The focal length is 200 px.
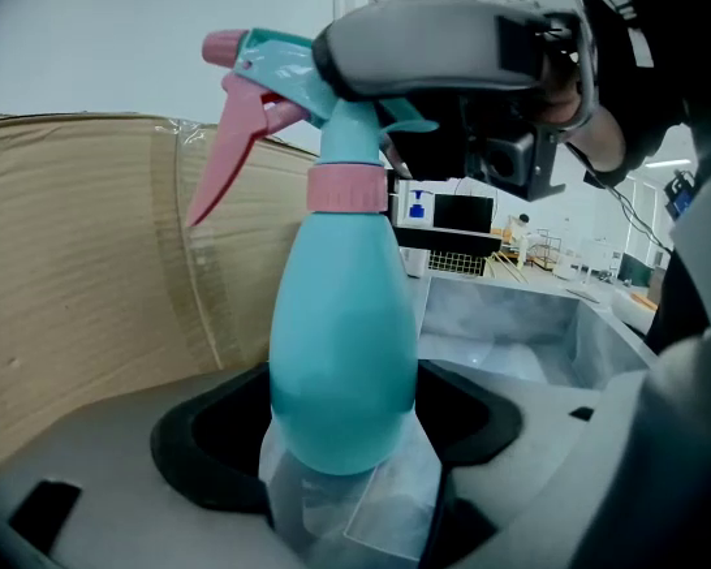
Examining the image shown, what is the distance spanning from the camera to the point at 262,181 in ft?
0.516

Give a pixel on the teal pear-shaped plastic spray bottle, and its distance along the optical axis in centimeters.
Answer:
[343, 340], 5.9 centimeters

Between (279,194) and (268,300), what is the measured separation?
111mm

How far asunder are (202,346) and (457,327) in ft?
1.508

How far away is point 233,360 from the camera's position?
160 mm

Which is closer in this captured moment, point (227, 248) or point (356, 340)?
point (356, 340)

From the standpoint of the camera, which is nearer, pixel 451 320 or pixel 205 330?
pixel 205 330

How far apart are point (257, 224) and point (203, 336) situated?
0.109 m

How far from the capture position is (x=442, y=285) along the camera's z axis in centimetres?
40.4

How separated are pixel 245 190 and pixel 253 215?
0.077ft

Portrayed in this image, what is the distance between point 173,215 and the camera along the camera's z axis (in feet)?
0.312

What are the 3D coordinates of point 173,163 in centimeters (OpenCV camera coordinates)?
(-12.1, -7.8, 8.5)

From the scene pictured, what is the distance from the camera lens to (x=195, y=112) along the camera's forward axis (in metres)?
0.091

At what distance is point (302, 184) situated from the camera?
0.210 m

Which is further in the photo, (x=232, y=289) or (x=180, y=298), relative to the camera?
(x=232, y=289)

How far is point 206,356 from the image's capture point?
13.6 centimetres

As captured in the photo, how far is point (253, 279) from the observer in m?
0.170

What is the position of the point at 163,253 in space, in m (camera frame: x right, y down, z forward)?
(-0.126, -0.018, 0.095)

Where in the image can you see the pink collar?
(345, 188)
